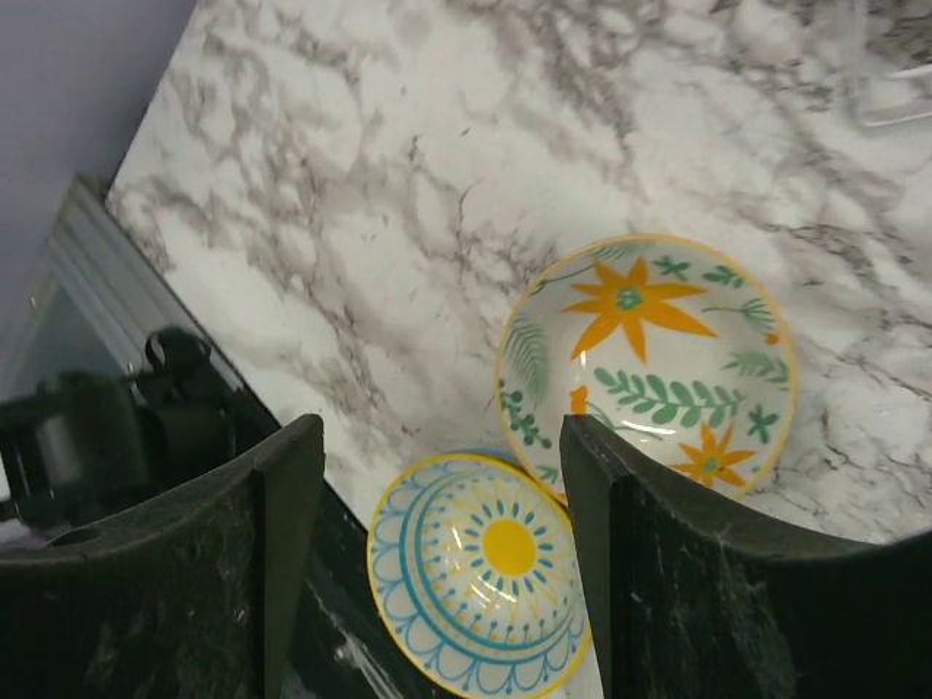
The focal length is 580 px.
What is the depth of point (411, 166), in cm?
36.4
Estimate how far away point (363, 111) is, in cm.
38.0
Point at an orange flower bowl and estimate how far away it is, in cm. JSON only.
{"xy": [648, 334], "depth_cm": 27.8}
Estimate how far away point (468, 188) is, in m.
0.347
